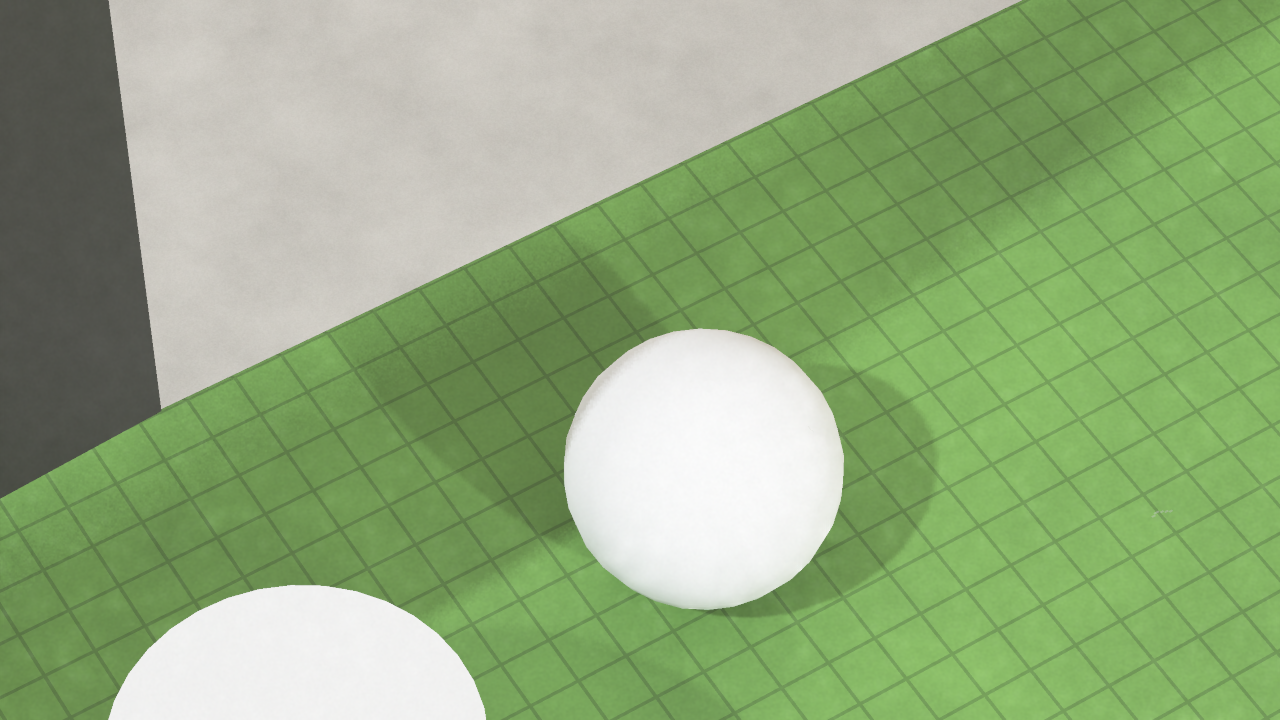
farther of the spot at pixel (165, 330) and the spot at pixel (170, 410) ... The spot at pixel (165, 330)
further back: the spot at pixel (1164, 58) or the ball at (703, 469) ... The spot at pixel (1164, 58)
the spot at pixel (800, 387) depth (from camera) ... 64.1 cm
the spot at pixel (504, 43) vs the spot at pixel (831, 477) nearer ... The spot at pixel (831, 477)
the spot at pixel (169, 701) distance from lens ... 30.0 cm
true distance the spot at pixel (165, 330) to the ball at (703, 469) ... 95.1 cm
